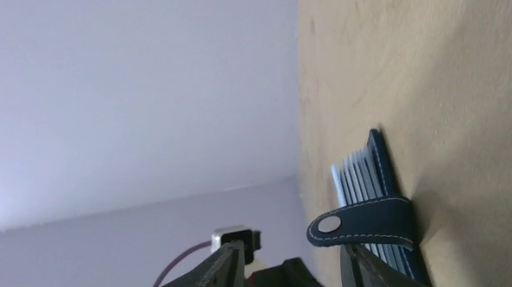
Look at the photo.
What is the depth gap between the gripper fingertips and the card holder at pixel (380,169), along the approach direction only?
4.8 cm

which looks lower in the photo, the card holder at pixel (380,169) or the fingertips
The fingertips

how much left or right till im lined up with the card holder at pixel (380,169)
Right 4.3 cm

